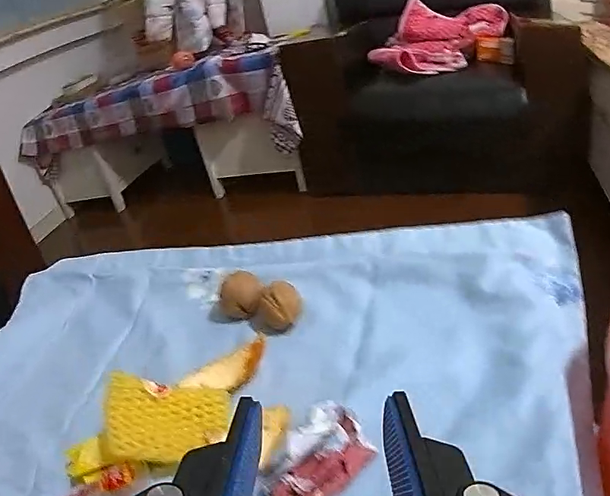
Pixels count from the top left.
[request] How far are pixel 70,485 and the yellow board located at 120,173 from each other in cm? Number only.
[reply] Yellow board not found
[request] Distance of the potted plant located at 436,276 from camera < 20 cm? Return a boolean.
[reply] Not found
[request] Does this frame include the light blue cloth? Return a boolean.
[reply] True
[request] Where in the image do you see a fruit peel, and how far from the camera (in cm)?
[reply] 228,368, 31.1 cm
[request] farther from camera: pixel 490,210 or pixel 99,458?
[reply] pixel 490,210
